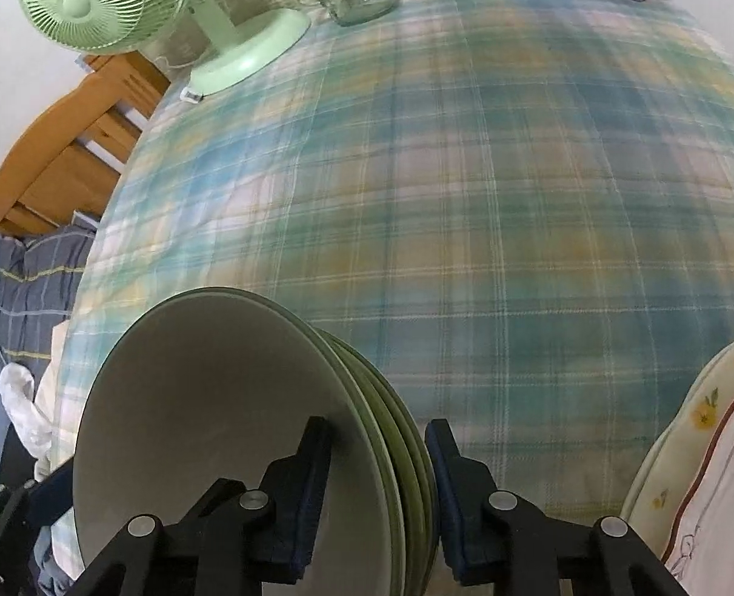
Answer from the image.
Compare pixel (477, 74) with the checked tablecloth near (471, 212): which one is closer to the camera? Answer in JSON.
Answer: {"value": "checked tablecloth near (471, 212)"}
Camera distance of pixel (531, 165)? (Unit: cm) Answer in JSON.
Answer: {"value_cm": 19.5}
If I'm looking through this camera, how far away is pixel (604, 435)? (Unit: cm) Answer in JSON.
Answer: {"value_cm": 13.2}
Estimate the distance from the camera to pixel (176, 55). (Unit: cm) Answer in JSON.
Answer: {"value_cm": 46.7}
